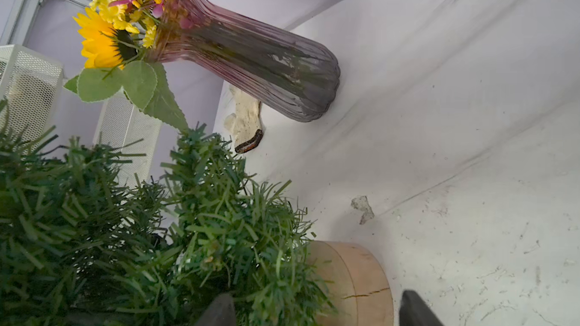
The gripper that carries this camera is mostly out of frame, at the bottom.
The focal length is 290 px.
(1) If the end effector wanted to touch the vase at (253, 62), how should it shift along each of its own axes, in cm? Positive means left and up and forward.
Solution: +7.1, +1.9, +26.9
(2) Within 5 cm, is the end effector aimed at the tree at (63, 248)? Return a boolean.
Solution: false
